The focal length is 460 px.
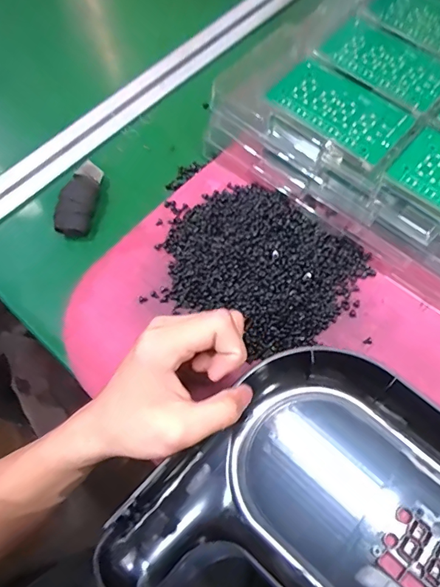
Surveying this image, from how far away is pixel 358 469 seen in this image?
0.965ft

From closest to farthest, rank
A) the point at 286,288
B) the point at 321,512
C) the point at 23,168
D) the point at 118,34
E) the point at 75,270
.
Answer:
the point at 321,512
the point at 286,288
the point at 75,270
the point at 23,168
the point at 118,34

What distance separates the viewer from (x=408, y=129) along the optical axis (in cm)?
35.0

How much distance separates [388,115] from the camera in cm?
35.4

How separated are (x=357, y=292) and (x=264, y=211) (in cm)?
9.8

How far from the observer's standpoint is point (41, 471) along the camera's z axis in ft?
0.978

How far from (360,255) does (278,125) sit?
119 millimetres

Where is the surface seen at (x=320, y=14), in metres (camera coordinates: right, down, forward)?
(0.090, -0.247, 0.419)

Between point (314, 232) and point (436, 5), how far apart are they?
0.775ft

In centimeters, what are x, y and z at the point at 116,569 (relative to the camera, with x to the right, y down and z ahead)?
(-6.2, 16.6, 26.7)

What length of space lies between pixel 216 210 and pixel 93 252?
0.363 feet

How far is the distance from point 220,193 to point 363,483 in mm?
255

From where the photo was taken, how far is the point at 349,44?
15.30 inches

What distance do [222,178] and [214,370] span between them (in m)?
0.205

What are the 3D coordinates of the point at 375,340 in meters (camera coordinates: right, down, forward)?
(0.117, 0.036, 0.336)

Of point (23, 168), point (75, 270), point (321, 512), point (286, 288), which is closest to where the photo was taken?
point (321, 512)

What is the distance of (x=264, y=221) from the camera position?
14.33 inches

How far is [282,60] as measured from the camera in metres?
0.408

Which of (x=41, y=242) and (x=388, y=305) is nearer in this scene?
(x=388, y=305)

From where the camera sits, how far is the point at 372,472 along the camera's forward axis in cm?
29.3

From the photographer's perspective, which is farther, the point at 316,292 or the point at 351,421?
the point at 316,292

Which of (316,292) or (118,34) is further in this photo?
(118,34)

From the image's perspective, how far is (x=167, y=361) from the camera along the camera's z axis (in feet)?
0.848
